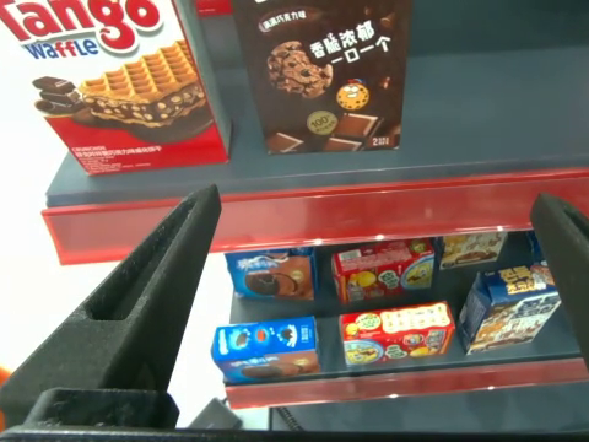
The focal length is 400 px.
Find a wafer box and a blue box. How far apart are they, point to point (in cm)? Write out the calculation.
Wafer box: pixel (124, 98), depth ≈ 20.8 cm
Blue box: pixel (263, 350), depth ≈ 47.0 cm
Difference across the image ≈ 21.2 cm
Depth difference = 47.0 − 20.8 = 26.2 cm
Distance = √(difference across the image² + depth difference²) = √(21.2² + 26.2²) = 33.7 cm
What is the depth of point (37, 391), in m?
0.065
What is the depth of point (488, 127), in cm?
25.5
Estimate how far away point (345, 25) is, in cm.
18.2
